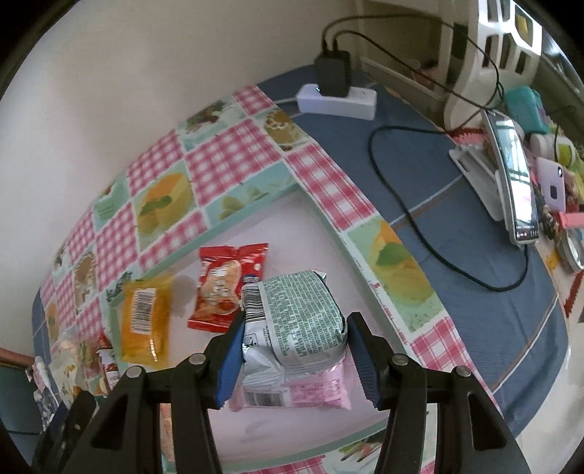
The surface at x=280, y=79 has a depth from the camera of 334 millimeters.
The surface at x=408, y=367 has a depth from the camera of 65 millimeters.
The surface at x=429, y=183 has a depth from the camera of 212 millimeters.
The surface at x=238, y=152 has a depth from the camera of 281 millimeters.
The surface at x=110, y=315 has a depth from the camera of 211 millimeters.
The surface at x=453, y=94 has a depth from the camera of 188 millimeters.
From the lens, the surface at x=423, y=88 is about 262 millimeters away.
